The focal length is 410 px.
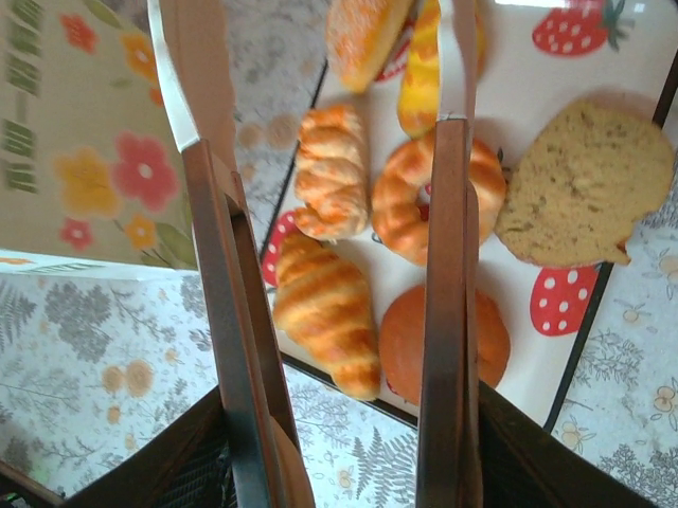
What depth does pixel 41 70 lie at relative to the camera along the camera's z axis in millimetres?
265

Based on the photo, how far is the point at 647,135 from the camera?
0.25 meters

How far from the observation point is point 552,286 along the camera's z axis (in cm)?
29.4

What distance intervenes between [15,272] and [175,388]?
18.0 centimetres

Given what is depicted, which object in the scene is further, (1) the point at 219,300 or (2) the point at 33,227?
(2) the point at 33,227

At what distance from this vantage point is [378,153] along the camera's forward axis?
35.8 centimetres

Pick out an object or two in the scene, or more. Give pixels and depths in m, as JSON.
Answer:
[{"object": "strawberry-print tray", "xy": [519, 86], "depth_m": 0.320}]

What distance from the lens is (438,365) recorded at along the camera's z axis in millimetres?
75

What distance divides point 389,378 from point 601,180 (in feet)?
0.64

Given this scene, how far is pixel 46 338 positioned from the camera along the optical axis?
1.685 feet

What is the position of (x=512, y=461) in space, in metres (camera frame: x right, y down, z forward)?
(0.029, 0.035, 0.069)

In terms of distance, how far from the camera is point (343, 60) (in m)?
0.34

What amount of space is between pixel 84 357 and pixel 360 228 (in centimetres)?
37.9

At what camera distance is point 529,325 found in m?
0.30

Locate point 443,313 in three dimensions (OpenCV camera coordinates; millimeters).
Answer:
(19, 10, 77)

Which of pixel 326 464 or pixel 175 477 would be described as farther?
pixel 326 464

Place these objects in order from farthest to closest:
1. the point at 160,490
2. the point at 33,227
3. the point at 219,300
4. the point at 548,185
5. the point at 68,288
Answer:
1. the point at 68,288
2. the point at 548,185
3. the point at 33,227
4. the point at 219,300
5. the point at 160,490

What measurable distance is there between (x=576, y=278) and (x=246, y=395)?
277 millimetres
